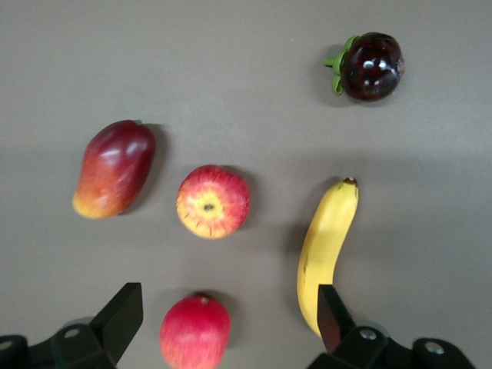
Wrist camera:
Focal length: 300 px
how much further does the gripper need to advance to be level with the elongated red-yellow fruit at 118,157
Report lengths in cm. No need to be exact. 14 cm
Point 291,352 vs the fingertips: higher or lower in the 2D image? Lower
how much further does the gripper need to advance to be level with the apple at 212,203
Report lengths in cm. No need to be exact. 12 cm
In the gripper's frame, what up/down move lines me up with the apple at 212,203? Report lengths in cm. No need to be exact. Up 4 cm
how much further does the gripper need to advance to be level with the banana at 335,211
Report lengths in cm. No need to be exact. 14 cm
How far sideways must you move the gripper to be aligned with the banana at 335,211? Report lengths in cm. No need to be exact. Right 10 cm
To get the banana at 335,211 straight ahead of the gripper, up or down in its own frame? Up
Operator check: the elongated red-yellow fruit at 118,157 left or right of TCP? Left
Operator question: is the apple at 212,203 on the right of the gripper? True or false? False
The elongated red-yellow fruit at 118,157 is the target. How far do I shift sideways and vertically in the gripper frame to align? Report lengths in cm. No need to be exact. Left 12 cm, up 8 cm
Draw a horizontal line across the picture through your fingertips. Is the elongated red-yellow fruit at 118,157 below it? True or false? False
